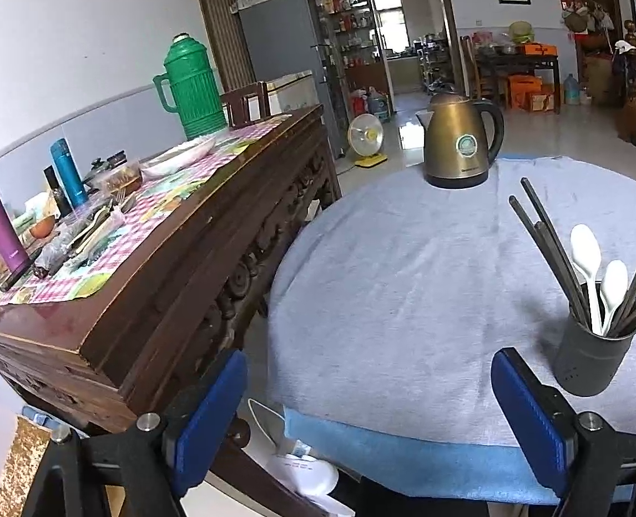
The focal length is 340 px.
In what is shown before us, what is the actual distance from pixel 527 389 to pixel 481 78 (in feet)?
15.504

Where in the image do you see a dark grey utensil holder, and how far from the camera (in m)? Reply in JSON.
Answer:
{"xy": [595, 361], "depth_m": 0.224}

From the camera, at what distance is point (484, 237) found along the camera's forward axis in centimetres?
53.5

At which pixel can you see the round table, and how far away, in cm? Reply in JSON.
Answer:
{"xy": [412, 266], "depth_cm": 52.8}

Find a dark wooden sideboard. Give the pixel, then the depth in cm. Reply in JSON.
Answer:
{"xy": [156, 266], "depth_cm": 34.5}

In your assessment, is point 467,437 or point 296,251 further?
point 296,251

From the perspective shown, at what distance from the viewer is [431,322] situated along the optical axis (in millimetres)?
419

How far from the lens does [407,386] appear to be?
1.156ft

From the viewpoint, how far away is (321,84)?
2.695 m

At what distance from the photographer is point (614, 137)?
2.189 m

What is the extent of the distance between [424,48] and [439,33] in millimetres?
312

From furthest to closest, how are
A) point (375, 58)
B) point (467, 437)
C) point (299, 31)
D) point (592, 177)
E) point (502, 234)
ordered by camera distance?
point (375, 58), point (299, 31), point (592, 177), point (502, 234), point (467, 437)

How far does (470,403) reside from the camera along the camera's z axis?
0.305 meters

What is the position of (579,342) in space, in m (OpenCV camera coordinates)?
(0.231, 0.077, 0.233)

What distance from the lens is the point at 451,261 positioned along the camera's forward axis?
508 mm

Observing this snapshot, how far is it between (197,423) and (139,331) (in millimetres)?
282

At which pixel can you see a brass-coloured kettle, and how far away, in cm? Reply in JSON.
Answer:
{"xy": [458, 144], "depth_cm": 65.9}

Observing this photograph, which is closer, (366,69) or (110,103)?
(110,103)

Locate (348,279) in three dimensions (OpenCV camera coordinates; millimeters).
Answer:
(49, 34, 547)

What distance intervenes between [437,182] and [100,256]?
690mm

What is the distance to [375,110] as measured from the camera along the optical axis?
4.042 metres

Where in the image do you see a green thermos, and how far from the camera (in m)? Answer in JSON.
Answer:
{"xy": [189, 89], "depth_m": 0.781}
